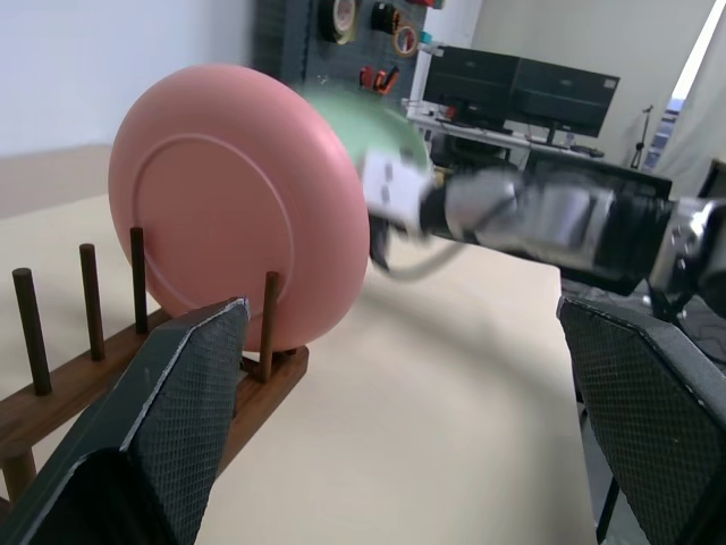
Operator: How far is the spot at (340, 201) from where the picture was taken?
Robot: 9.5 in
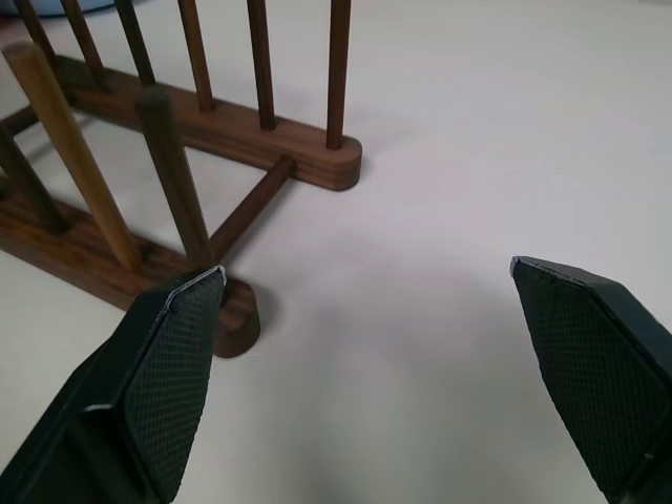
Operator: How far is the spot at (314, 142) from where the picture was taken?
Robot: 8.4 in
